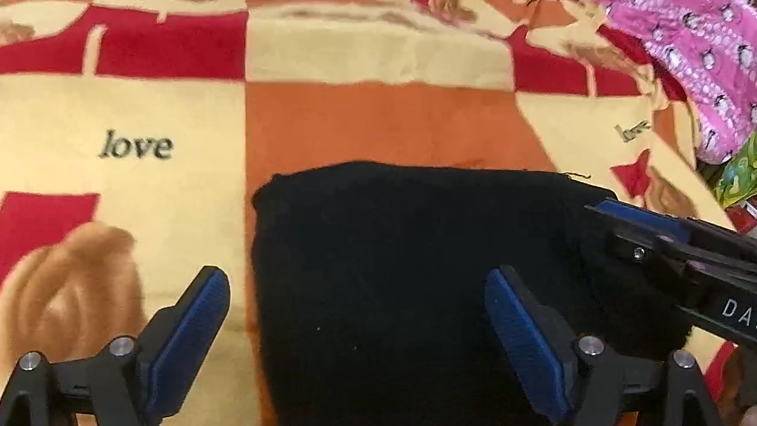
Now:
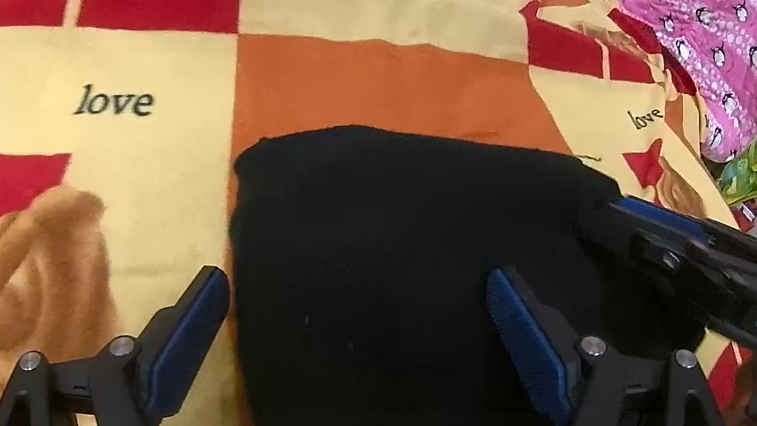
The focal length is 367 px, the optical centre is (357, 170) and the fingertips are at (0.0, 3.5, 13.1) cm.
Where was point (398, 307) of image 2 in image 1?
[397, 316]
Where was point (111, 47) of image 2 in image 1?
[129, 94]
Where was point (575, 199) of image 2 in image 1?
[564, 214]
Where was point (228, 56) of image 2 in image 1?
[237, 101]
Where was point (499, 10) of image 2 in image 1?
[483, 42]
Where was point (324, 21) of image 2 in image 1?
[323, 66]
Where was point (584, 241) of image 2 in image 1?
[577, 249]
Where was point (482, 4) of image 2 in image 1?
[467, 38]
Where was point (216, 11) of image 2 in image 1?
[224, 60]
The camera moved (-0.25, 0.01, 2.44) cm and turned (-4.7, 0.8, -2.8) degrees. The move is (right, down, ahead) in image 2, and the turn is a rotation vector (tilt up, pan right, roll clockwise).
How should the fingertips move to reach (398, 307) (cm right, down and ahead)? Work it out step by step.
Same point in image 1: (397, 316)
Lens distortion: too large to triangulate
Depth ≈ 10.9 cm
Right of the camera ≈ 1.3 cm
Down from the camera ≈ 4.3 cm
Offset = (right, down, depth) − fingertips = (1.3, 4.3, 10.9) − (0.0, 3.5, 13.1) = (1.3, 0.8, -2.2) cm
Between the fingers? yes
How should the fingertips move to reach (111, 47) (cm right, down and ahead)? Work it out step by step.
Same point in image 1: (129, 94)
Lens distortion: too large to triangulate
Depth ≈ 18.8 cm
Right of the camera ≈ -15.9 cm
Down from the camera ≈ -8.0 cm
Offset = (right, down, depth) − fingertips = (-15.9, -8.0, 18.8) − (0.0, 3.5, 13.1) = (-15.9, -11.5, 5.7) cm
Between the fingers? no
